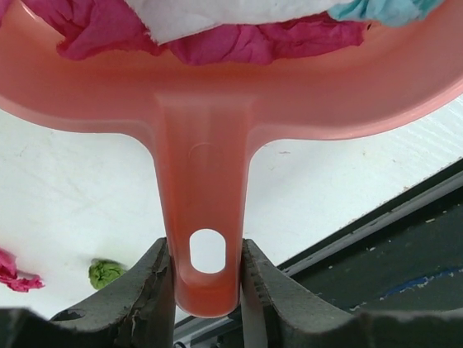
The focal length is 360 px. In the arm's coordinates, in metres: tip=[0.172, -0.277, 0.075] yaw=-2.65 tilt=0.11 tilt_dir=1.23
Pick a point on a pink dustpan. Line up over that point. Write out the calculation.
Pink dustpan: pixel (207, 112)
Going straight down, the gripper lands at: (211, 250)
Error right in the picture ≈ -0.001 m
Error up in the picture ≈ 0.068 m
Picture right, in the arm's axes = (cos(yaw), sin(yaw)) = (cos(-2.65), sin(-2.65)) = (-0.882, -0.472)
Picture up, in the arm's axes = (-sin(yaw), cos(yaw)) = (0.472, -0.882)
Move = error right * picture right + error up * picture up = -0.001 * (-0.882, -0.472) + 0.068 * (0.472, -0.882) = (0.033, -0.060) m
New position = tip + move = (0.172, -0.277) + (0.033, -0.060) = (0.205, -0.337) m
Distance to move = sqrt(0.033^2 + (-0.060)^2) = 0.068 m
Lined up before moving (within 0.02 m)? 0.068 >= 0.02, so no
